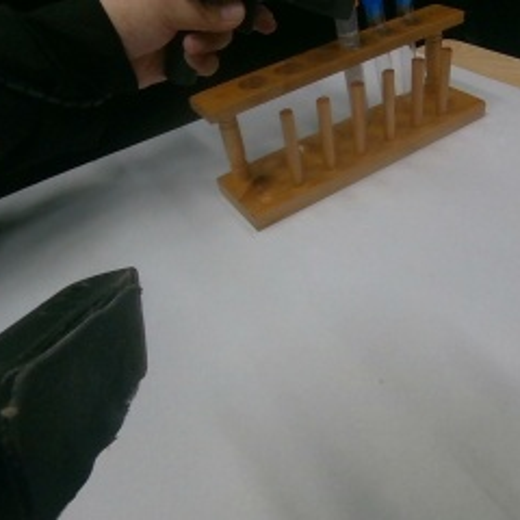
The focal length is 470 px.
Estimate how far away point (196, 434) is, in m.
0.238
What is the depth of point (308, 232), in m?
0.341
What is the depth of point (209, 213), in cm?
37.3
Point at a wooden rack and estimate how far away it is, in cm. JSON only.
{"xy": [271, 185], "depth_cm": 36.6}
